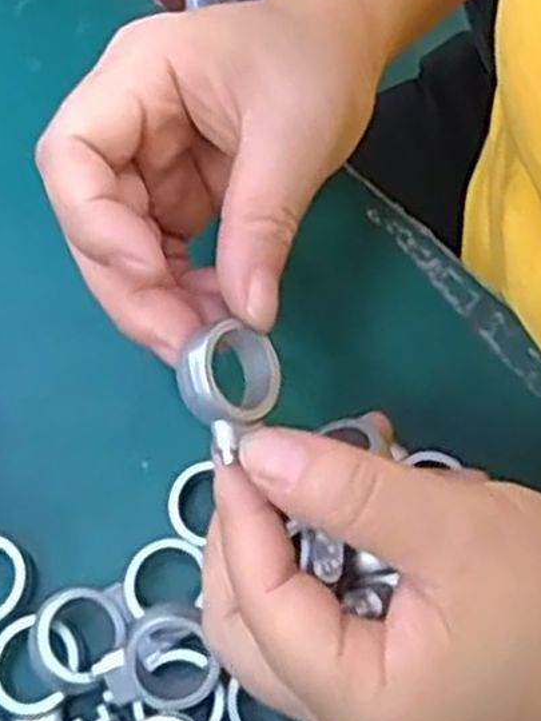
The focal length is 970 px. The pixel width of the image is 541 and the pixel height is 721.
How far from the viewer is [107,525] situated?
0.31 m

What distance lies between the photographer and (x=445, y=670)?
219 millimetres

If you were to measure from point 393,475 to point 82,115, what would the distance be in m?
0.11

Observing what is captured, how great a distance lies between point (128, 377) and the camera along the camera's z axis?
33.0cm

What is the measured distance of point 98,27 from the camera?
1.246ft

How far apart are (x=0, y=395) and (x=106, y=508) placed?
5.3cm

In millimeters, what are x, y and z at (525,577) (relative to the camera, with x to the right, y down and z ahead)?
(55, 46, 221)

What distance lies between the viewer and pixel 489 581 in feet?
0.72

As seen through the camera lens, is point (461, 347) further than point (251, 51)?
Yes

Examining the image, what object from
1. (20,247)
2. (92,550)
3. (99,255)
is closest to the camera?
(99,255)

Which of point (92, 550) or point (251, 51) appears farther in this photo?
point (92, 550)

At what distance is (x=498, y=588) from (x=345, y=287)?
137 millimetres

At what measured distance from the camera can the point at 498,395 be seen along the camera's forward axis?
32.2 cm

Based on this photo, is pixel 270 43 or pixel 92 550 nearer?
pixel 270 43

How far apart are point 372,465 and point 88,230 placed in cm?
8.6

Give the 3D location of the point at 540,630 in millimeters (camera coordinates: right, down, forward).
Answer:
(57, 56, 219)

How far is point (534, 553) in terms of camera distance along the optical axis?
0.22 metres

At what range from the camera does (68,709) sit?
11.48 inches

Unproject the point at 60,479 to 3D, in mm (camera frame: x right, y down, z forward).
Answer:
(-66, 36, 318)

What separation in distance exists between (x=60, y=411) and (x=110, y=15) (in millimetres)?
167

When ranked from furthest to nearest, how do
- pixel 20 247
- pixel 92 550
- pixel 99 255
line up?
pixel 20 247 → pixel 92 550 → pixel 99 255

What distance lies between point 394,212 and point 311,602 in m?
0.16

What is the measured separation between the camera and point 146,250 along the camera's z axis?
0.23 metres
